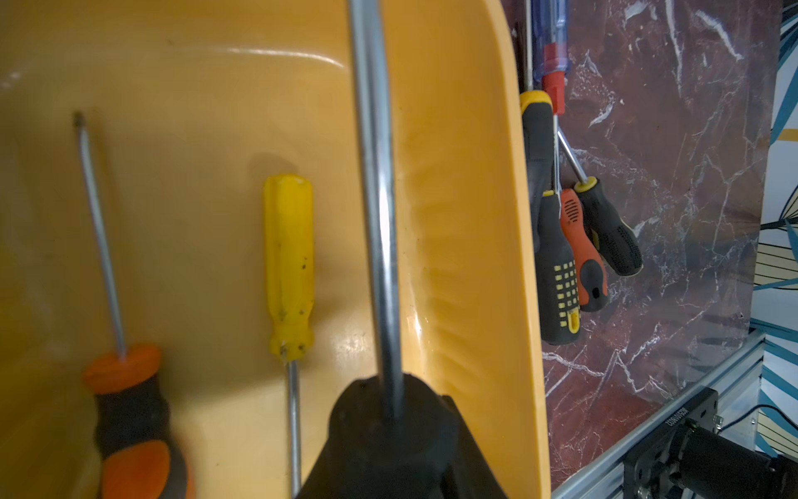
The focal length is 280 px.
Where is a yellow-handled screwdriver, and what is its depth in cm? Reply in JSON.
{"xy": [286, 189], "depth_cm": 10.1}
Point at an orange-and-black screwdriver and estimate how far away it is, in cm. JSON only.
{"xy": [145, 468], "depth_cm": 9.1}
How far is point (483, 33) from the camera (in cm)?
8.5
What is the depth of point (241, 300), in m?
0.11
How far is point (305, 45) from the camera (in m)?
0.11
